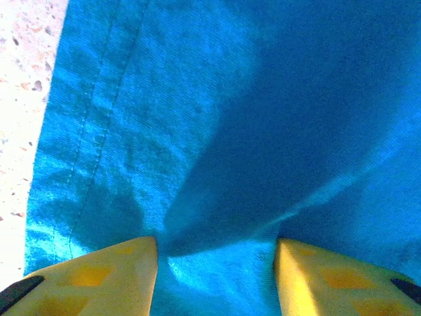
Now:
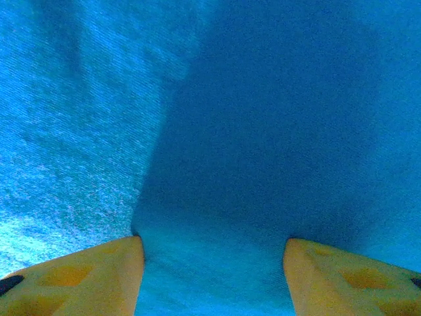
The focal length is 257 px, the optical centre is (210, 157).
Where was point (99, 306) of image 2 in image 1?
on the gripper
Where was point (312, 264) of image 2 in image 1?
on the gripper
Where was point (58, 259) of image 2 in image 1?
on the gripper
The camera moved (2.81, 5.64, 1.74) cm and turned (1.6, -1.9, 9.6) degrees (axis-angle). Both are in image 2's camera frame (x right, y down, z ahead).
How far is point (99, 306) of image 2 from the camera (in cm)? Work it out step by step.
In image 1: it moves with the camera, so can't triangulate
Estimated depth ≈ 6.0 cm
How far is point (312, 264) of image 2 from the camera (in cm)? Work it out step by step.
In image 1: it moves with the camera, so can't triangulate
Estimated depth ≈ 7.1 cm
